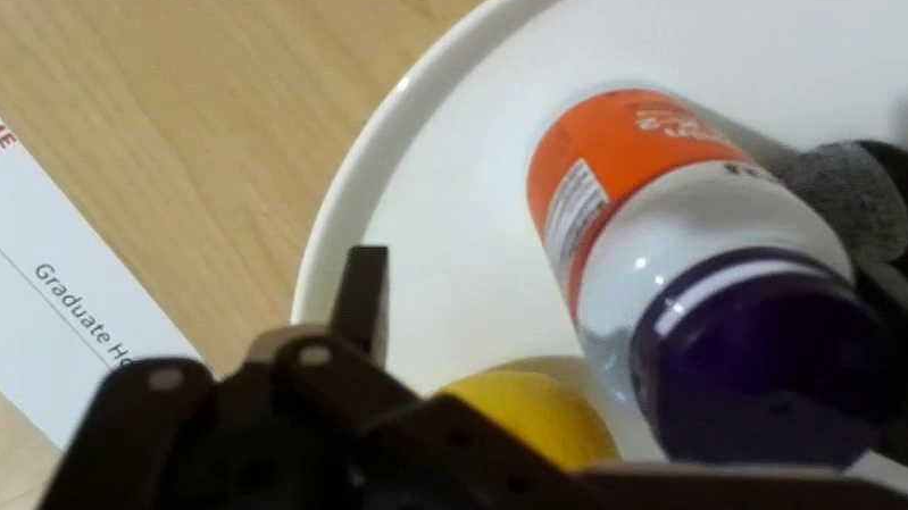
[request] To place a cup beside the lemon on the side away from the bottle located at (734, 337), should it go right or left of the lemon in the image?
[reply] left
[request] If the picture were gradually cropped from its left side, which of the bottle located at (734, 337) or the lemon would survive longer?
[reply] the bottle
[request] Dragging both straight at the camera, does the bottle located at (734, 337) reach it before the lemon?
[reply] yes
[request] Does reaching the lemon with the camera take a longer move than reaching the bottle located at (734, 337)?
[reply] yes
